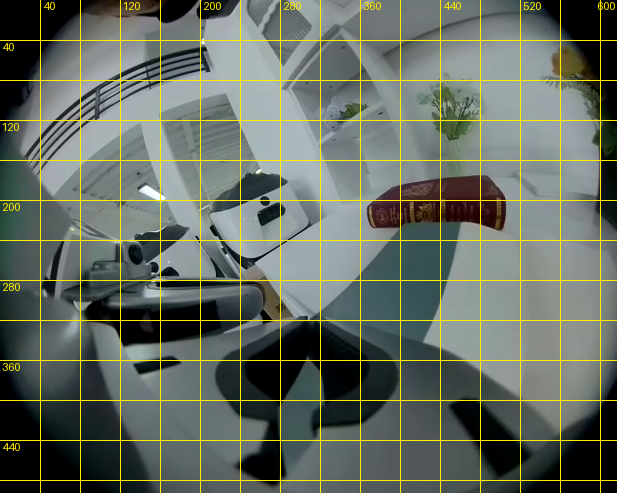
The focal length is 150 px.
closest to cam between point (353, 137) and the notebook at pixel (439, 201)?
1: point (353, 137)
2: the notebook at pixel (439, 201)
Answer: 2
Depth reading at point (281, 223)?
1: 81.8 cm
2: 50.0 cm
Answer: 1
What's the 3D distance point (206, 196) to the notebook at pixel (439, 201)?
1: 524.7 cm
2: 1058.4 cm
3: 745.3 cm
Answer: 1
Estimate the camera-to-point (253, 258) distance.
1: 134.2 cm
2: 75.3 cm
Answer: 2
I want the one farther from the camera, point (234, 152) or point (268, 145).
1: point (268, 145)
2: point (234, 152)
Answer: 2
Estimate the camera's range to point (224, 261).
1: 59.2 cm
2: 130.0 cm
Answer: 2
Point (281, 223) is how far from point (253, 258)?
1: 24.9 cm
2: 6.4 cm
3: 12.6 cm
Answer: 1
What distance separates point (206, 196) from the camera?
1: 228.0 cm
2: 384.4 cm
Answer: 2
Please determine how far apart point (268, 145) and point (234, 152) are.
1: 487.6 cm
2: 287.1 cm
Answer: 2
